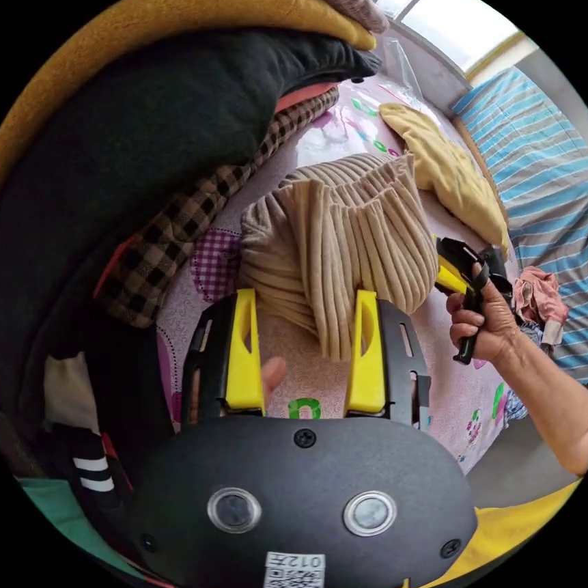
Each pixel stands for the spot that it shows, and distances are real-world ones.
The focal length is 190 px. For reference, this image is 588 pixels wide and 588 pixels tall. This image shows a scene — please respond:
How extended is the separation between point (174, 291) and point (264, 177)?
226 mm

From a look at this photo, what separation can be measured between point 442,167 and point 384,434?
62.8 cm

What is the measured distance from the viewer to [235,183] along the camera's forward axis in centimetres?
21.1

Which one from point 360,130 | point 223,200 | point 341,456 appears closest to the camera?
point 341,456

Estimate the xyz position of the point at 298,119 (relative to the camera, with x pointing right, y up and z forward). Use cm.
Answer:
(0.7, 30.7, 25.4)

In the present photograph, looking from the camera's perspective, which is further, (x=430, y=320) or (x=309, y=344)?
(x=430, y=320)

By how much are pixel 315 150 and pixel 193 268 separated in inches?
13.12

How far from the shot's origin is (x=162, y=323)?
0.204 m

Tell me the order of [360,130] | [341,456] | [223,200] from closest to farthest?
[341,456]
[223,200]
[360,130]

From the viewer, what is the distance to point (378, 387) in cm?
6.6

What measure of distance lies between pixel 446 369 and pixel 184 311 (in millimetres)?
506

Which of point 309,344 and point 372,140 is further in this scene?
point 372,140

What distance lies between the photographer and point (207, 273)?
23.0cm

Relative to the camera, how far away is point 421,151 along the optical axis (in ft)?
1.149

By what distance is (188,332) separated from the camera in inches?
8.31

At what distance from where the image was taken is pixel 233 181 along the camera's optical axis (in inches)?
8.06

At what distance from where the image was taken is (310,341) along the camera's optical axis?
0.245 metres

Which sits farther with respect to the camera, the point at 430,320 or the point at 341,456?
the point at 430,320

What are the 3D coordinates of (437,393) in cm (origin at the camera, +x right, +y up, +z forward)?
(30.5, -21.2, 30.8)

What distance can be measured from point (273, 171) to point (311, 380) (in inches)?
13.04

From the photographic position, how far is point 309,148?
32.9 cm

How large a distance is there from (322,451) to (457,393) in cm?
51.0

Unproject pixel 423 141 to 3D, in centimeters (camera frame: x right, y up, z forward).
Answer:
(36.1, 42.5, 35.7)
